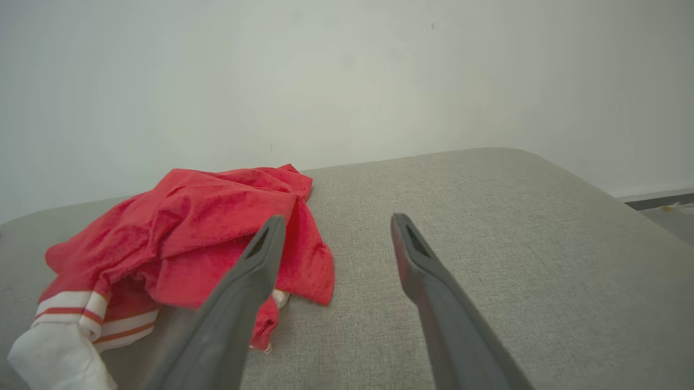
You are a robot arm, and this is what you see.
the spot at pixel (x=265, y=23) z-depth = 51 centimetres
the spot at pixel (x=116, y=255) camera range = 17 centimetres
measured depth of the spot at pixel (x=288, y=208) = 22 centimetres
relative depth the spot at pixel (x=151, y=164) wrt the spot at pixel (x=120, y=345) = 46 centimetres
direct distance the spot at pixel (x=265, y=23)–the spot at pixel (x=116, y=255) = 53 centimetres
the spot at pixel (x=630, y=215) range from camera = 28 centimetres
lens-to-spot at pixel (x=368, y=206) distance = 33 centimetres
